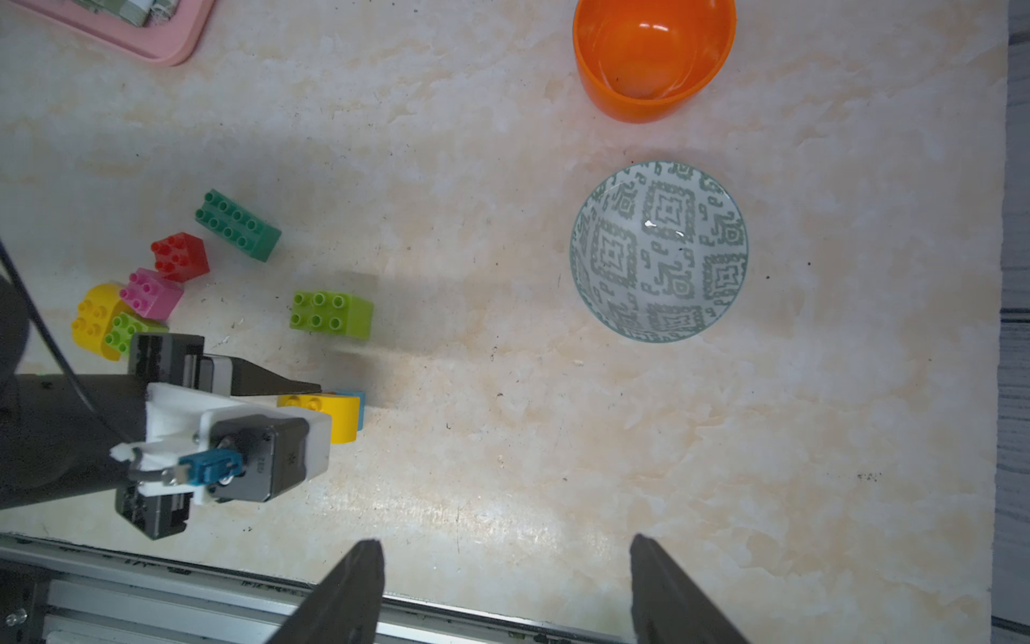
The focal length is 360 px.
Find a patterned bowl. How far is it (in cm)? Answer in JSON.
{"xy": [660, 233], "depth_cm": 27.5}
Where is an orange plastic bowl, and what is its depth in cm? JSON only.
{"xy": [652, 48], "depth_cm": 28.1}
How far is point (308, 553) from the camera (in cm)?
31.4
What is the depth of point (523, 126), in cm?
30.7
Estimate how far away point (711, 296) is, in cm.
24.7
